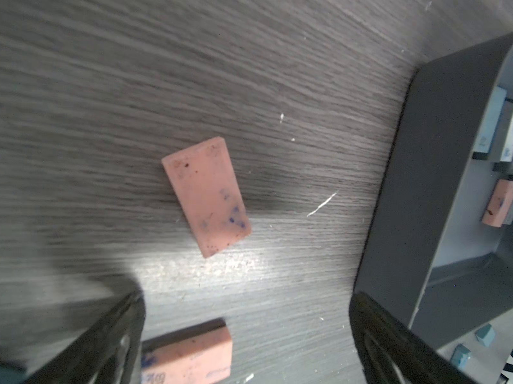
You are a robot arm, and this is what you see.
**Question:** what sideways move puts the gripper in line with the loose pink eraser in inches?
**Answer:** left: 0.6 in

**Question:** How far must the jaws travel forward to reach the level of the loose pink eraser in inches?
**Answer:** 0.6 in

